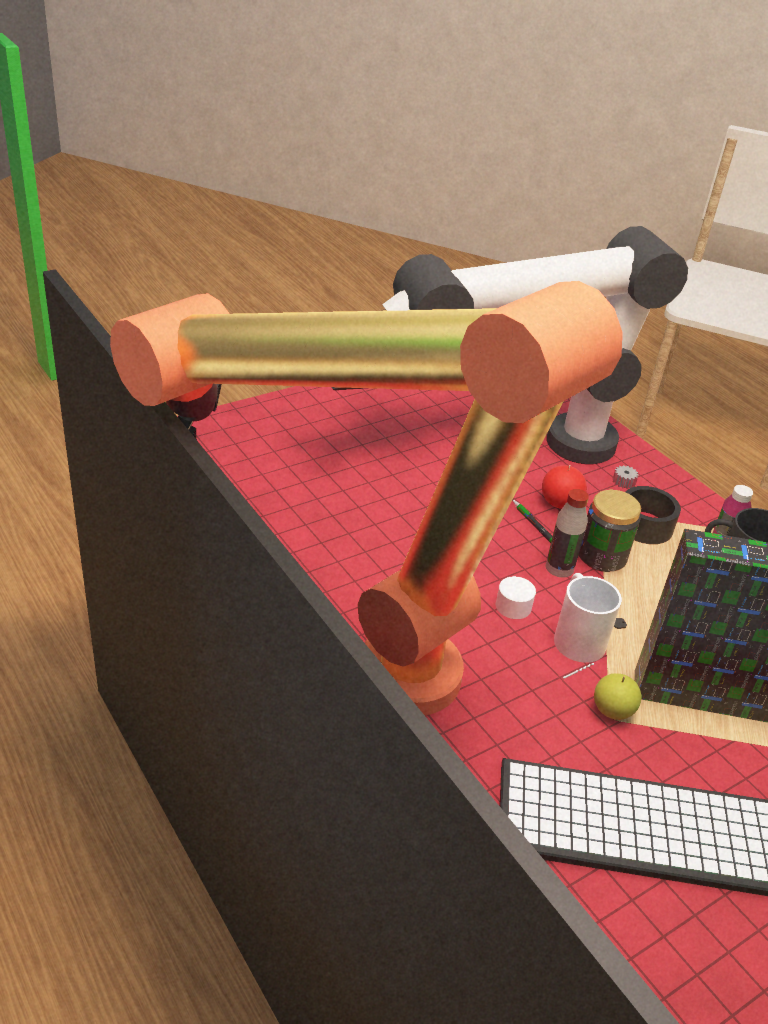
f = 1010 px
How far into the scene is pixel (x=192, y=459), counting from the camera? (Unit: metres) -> about 1.21m
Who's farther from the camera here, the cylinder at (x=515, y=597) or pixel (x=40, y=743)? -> pixel (x=40, y=743)
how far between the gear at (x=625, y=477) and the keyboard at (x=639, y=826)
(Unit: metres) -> about 0.71m
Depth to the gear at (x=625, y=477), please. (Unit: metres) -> about 1.76m
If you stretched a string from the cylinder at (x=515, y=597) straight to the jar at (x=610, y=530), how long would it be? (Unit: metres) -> about 0.19m
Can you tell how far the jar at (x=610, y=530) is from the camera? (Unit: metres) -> about 1.53m
